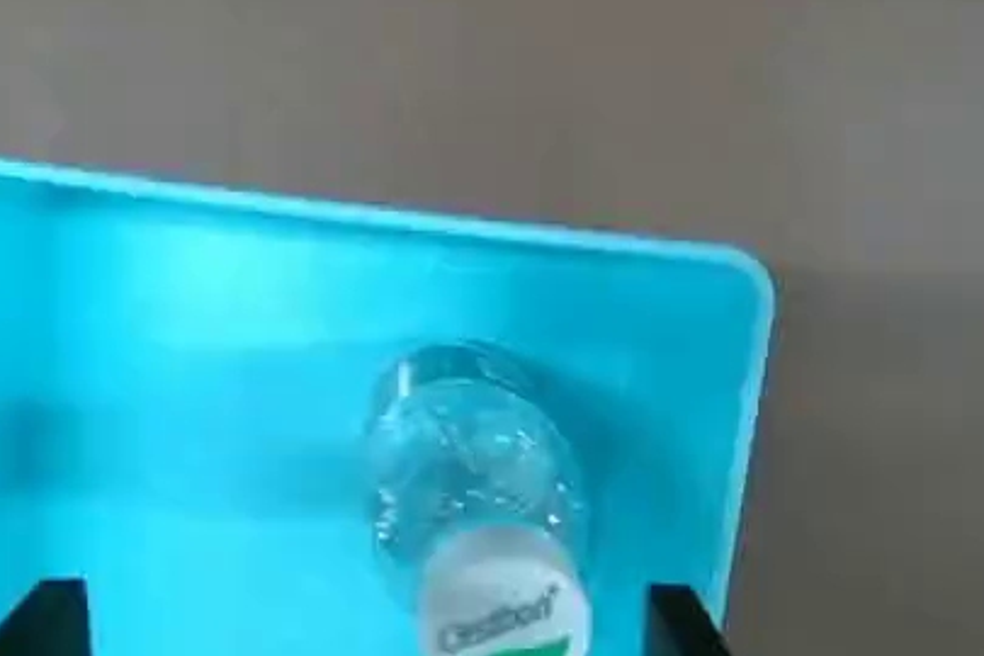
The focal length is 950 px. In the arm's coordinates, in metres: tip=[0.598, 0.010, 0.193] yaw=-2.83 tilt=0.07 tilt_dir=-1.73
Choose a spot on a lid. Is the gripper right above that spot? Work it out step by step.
Lid: at (501, 608)
Going straight down, the gripper lands at: (386, 448)
Gap right in the picture ≈ 0.023 m
Gap up in the picture ≈ -0.007 m
Picture right, in the arm's axes = (cos(yaw), sin(yaw)) = (cos(-2.83), sin(-2.83)) = (-0.952, -0.307)
Picture up, in the arm's axes = (-sin(yaw), cos(yaw)) = (0.307, -0.952)
Move = gap right · picture right + gap up · picture up = 0.023 · (-0.952, -0.307) + (-0.007) · (0.307, -0.952) = (-0.024, 0.000) m
New position = tip + move = (0.598, 0.010) + (-0.024, 0.000) = (0.574, 0.010) m
Distance to move = √((-0.024)² + 0.000²) = 0.024 m
Lined up (within 0.02 m)? 0.024 ≥ 0.02, so no
